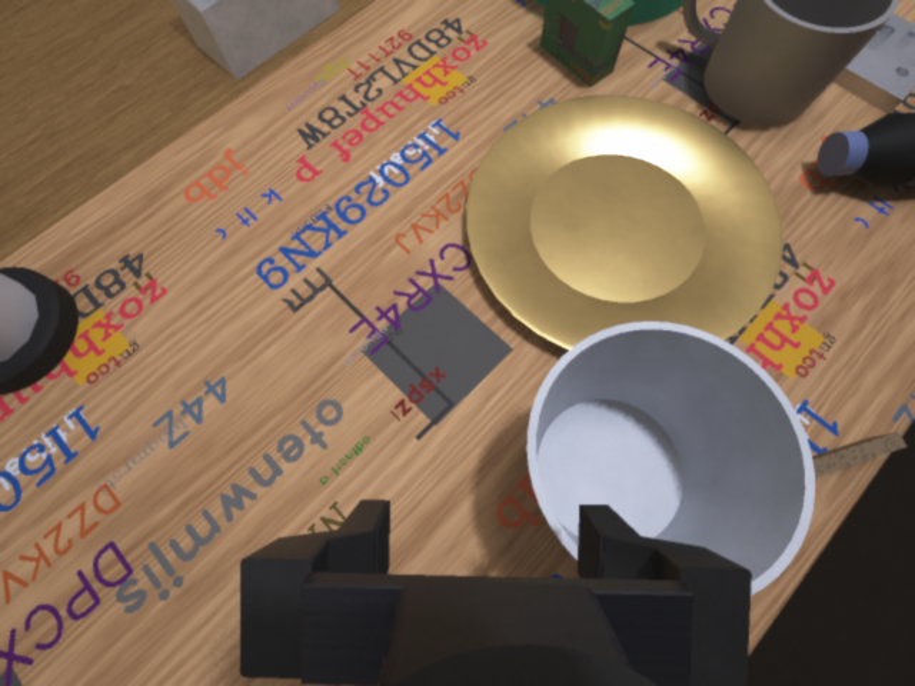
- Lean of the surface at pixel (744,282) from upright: 79°
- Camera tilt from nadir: 20°
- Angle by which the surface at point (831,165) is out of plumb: 0°
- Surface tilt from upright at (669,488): 90°
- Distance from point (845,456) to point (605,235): 20 centimeters
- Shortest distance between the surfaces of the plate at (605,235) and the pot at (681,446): 2 centimeters
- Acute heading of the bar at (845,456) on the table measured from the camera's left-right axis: 17°
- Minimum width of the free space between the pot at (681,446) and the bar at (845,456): 5 centimeters
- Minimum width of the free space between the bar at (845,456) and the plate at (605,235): 8 centimeters
